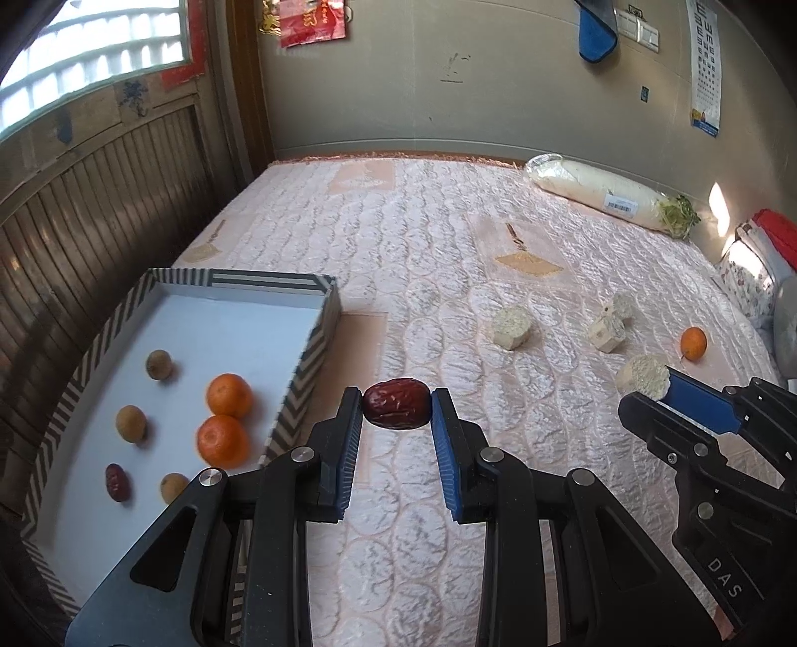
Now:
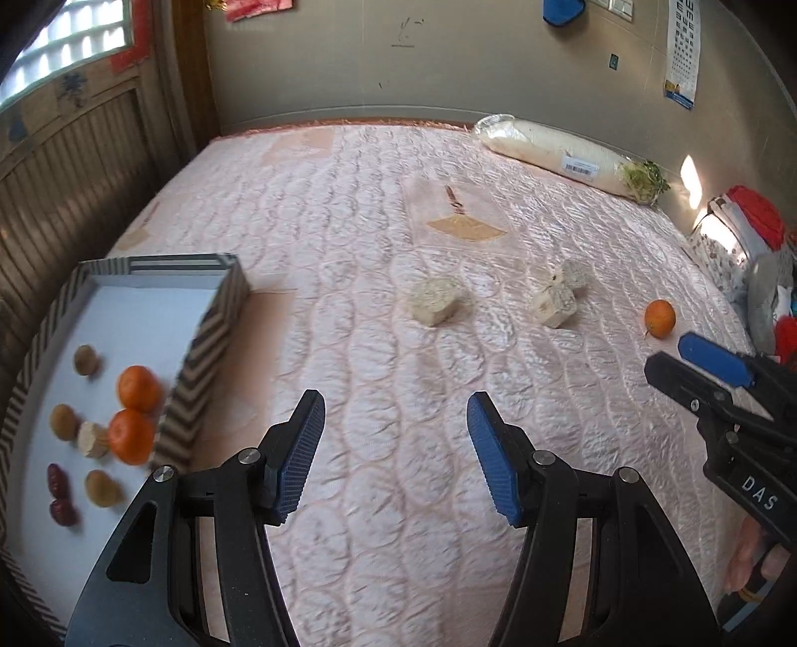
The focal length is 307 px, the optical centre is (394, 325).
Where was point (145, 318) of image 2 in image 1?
[228, 330]
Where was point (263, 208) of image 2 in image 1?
[341, 235]
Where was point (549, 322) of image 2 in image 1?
[603, 347]
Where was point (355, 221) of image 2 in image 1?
[432, 253]
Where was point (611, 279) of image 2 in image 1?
[651, 310]
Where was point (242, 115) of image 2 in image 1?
[295, 141]
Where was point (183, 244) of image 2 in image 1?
[260, 262]
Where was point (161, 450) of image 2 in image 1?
[270, 454]
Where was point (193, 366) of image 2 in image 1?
[301, 377]
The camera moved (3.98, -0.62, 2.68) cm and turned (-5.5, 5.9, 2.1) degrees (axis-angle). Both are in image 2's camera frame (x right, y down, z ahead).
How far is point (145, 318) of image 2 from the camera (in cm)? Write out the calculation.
Match in image 1: (228, 330)
Lens distortion: too large to triangulate
Estimated depth: about 19.1 cm
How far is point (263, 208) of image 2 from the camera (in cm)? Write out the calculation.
Match in image 1: (341, 235)
Lens distortion: too large to triangulate
Estimated depth: about 28.5 cm
